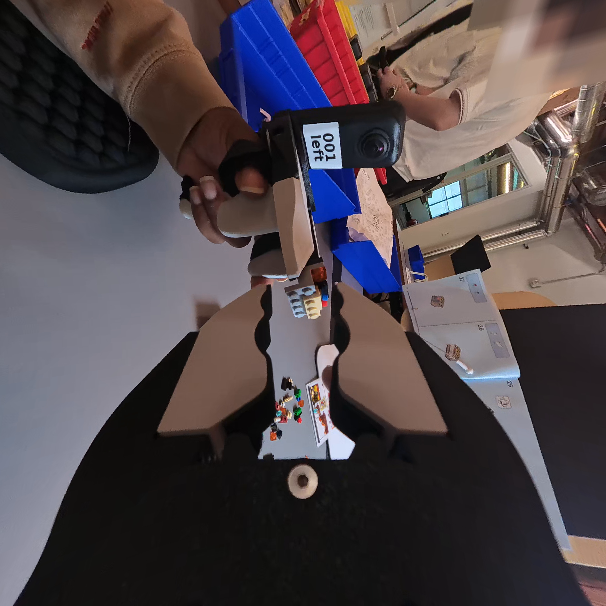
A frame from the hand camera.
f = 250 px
[INFO] dist the assembly at [303, 303] to the instruction booklet at [459, 328]: 364 mm.
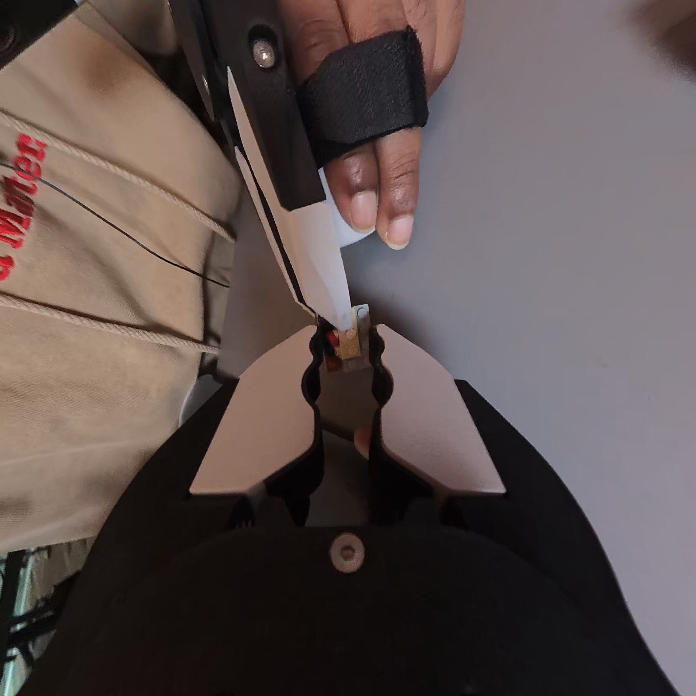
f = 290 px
[INFO] dist the point at [375, 69] to the beige hoodie at [94, 339]: 216 mm.
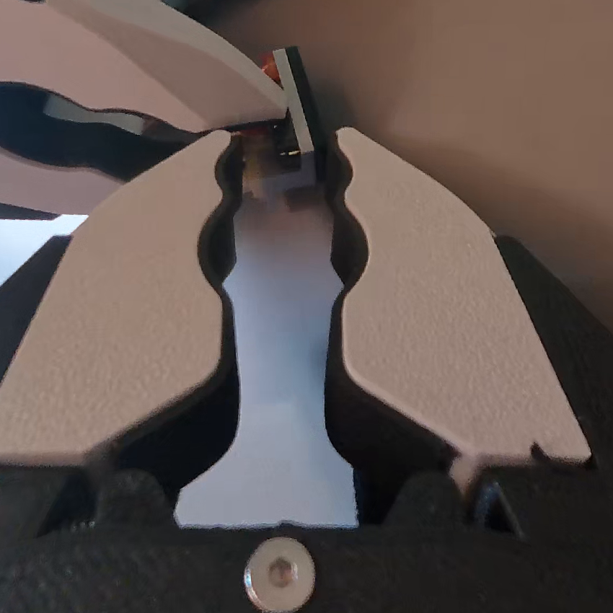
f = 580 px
[INFO] dist the small lego assembly at [290, 136] to the point at [331, 123]: 21 mm.
